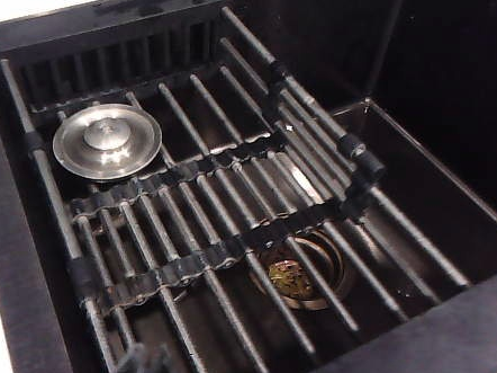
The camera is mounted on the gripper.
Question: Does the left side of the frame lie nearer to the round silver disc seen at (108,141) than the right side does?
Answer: yes

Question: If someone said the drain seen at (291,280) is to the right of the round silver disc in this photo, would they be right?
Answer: yes

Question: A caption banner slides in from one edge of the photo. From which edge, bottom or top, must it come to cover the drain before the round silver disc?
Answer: bottom

